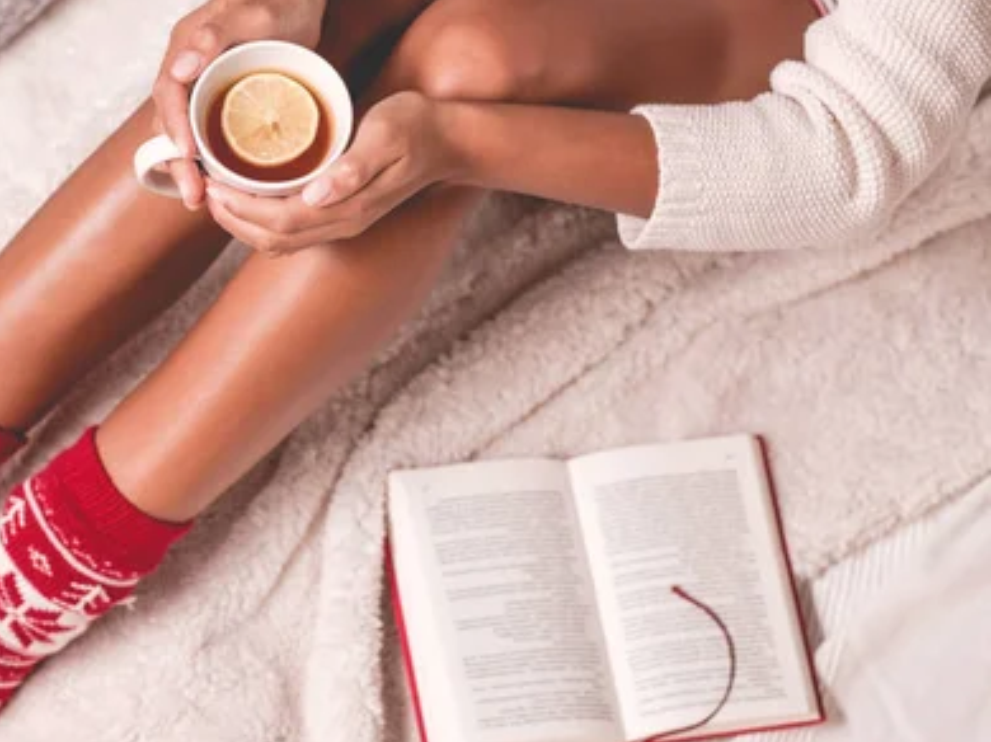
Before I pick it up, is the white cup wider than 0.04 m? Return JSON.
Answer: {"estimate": true}
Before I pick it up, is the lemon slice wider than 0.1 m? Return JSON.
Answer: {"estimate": false}
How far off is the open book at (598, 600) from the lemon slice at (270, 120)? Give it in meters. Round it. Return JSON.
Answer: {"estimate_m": 0.4}
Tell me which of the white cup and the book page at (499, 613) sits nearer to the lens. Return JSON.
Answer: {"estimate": "white cup"}
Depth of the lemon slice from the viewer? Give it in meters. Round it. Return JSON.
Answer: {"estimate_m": 1.1}
